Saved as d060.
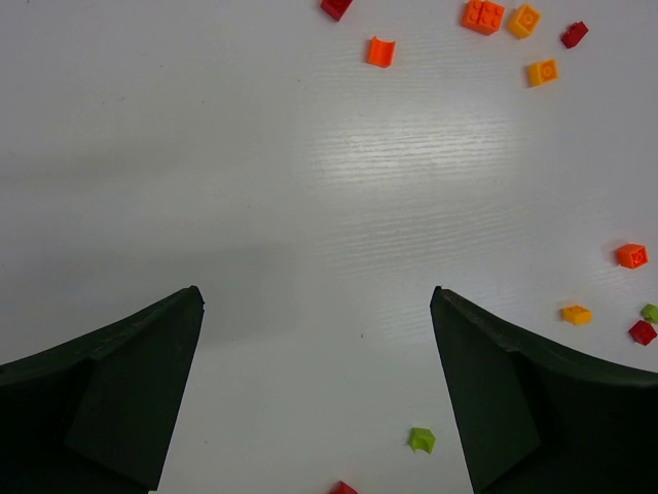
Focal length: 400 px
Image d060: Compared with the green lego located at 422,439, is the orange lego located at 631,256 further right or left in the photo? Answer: Right
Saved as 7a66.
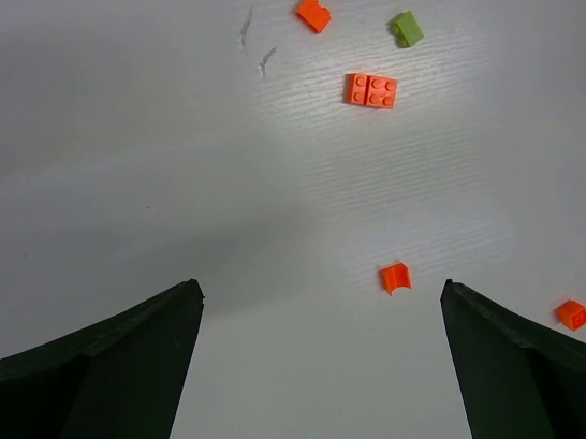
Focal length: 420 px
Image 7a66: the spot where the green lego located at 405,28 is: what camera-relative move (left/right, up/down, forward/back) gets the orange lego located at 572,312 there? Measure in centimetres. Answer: Left: 14.6 cm / up: 17.2 cm / back: 9.8 cm
